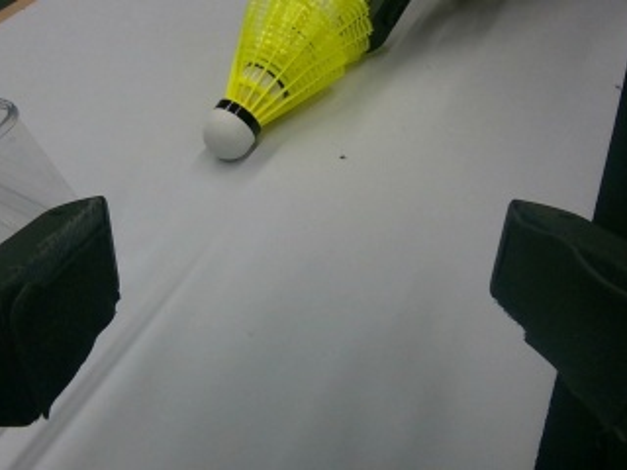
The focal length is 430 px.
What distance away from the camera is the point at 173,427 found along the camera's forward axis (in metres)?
0.143

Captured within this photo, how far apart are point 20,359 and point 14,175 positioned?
0.355 ft

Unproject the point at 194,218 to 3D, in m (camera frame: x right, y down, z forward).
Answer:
(-0.058, -0.008, 0.203)

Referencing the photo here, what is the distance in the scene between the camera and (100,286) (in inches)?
3.33

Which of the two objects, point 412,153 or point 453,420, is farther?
point 412,153

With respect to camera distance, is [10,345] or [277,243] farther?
[277,243]

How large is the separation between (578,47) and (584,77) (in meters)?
0.028

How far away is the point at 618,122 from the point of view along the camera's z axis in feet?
0.698

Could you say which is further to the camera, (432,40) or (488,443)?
(432,40)

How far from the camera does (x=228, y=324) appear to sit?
166mm

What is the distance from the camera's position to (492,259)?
173mm

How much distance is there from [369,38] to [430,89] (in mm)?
47

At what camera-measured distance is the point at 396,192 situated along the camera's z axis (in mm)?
200

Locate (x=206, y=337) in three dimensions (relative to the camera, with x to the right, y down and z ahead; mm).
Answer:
(-42, 40, 163)

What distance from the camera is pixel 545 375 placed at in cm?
14.5

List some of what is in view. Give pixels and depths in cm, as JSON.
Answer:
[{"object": "shuttlecock", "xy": [290, 67], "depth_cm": 21.7}]

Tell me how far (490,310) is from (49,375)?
14.2 centimetres

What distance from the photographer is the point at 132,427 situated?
5.68 inches
